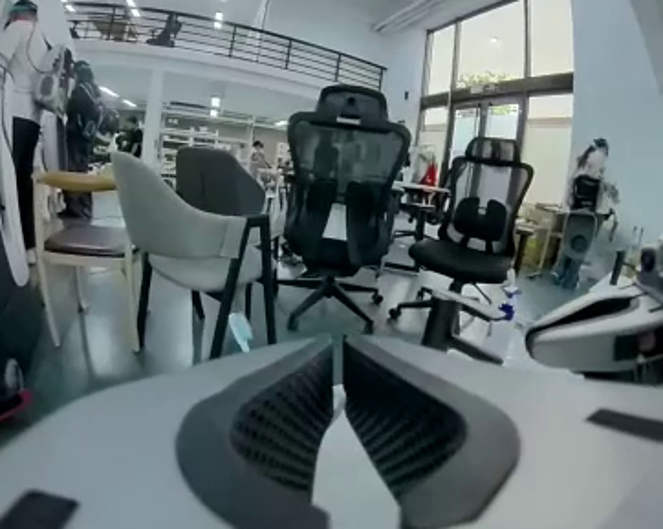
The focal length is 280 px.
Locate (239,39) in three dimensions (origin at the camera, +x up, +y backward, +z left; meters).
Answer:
(4.460, -4.225, 1.930)

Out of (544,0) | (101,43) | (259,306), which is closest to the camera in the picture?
(259,306)

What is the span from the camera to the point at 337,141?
3.417ft

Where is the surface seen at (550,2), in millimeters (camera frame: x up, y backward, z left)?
(3821, -2355, -3519)

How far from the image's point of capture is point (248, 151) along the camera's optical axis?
4941mm

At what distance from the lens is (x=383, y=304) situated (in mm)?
1739

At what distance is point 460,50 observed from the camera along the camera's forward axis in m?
4.011

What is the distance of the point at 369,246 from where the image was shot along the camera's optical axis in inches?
48.69

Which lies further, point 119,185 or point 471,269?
point 471,269

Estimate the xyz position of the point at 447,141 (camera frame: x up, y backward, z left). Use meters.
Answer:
(2.245, -4.625, -2.232)

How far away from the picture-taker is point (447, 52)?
13.883 feet

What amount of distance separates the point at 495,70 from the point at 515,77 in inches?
18.21

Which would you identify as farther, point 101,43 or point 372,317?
point 101,43

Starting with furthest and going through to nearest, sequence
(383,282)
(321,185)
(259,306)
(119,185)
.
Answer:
(383,282) > (259,306) > (321,185) > (119,185)

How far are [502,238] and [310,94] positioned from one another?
513.1cm

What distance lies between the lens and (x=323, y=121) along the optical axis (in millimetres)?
982

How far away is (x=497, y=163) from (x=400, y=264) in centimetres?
118.6

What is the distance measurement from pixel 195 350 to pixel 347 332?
28.05 inches

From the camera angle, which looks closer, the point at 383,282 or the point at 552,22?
the point at 383,282

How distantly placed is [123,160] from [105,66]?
5777 mm

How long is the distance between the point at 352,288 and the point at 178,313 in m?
0.959

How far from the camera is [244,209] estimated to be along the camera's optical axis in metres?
1.033

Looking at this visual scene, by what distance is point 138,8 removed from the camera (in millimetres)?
3164
